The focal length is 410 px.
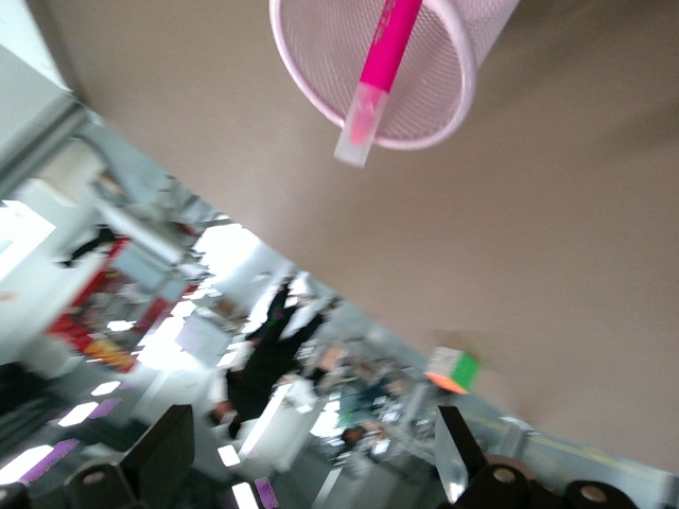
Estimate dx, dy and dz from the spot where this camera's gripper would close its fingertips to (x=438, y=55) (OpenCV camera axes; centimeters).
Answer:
(5.8, -16.4, 4.1)

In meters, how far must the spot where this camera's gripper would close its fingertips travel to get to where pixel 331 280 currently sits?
0.641

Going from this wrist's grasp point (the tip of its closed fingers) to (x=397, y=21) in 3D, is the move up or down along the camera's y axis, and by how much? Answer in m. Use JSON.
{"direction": "up", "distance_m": 0.146}

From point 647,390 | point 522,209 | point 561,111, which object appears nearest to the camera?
point 561,111

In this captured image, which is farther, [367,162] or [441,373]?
[441,373]

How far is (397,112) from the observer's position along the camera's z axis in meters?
0.194

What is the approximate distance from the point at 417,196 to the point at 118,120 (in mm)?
509

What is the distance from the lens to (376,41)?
14.8 centimetres

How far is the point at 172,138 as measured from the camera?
0.585m

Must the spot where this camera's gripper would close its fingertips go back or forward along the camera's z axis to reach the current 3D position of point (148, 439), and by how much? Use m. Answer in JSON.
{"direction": "back", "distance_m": 0.041}

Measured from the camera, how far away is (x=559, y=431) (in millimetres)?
907

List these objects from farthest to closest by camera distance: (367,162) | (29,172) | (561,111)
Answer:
(29,172)
(367,162)
(561,111)

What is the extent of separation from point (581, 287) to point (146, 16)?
474mm

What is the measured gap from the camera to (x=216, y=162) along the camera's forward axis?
58.0 cm

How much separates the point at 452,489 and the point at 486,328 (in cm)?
51.6

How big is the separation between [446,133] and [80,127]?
692mm

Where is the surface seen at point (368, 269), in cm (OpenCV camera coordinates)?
(4.0, 1.7, 64.2)

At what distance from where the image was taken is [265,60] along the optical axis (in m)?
0.339

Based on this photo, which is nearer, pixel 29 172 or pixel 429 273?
pixel 429 273

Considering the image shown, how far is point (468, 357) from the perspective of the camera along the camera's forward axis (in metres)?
0.755

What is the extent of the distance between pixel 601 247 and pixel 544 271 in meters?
0.075

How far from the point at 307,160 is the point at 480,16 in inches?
10.71

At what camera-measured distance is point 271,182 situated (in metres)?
0.547

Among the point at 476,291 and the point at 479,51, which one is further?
the point at 476,291

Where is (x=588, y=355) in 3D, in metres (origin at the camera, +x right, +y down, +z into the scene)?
(0.305, 0.120, 0.507)

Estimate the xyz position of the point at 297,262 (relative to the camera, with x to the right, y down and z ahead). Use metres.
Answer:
(-0.089, 0.007, 0.815)

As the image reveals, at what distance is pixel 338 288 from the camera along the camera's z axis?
0.831 meters
